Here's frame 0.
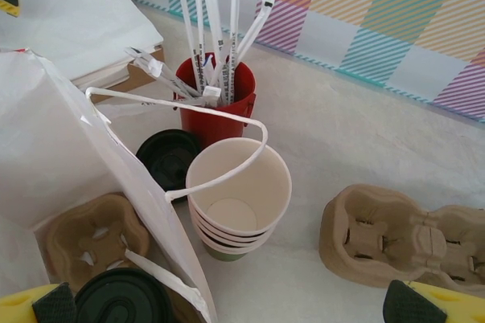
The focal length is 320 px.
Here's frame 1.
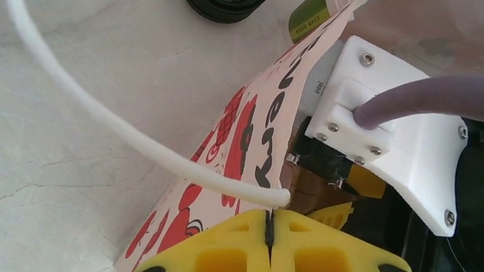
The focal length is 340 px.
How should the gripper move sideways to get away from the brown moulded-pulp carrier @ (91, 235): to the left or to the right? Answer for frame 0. right
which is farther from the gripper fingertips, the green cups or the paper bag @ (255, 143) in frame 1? green cups
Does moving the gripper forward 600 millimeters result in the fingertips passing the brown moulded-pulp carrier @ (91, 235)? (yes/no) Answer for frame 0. yes
